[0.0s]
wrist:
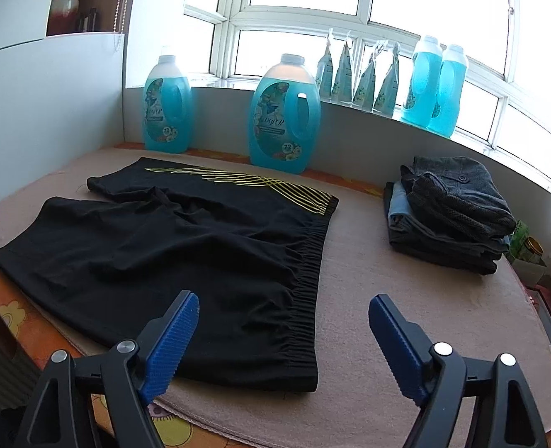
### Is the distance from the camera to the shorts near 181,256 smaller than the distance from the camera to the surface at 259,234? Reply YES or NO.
YES

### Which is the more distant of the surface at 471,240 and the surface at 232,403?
surface at 471,240

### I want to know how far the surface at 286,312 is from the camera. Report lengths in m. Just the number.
0.244

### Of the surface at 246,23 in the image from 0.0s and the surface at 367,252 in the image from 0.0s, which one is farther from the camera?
surface at 246,23 in the image from 0.0s

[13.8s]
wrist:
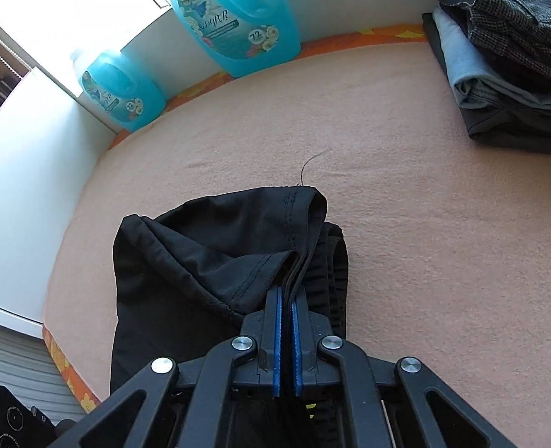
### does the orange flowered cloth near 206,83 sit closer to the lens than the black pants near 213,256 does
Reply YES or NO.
NO

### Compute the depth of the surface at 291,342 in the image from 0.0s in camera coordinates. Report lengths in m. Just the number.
0.214

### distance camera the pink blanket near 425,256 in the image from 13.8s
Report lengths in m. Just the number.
0.150

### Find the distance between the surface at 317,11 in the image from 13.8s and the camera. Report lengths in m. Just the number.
0.303

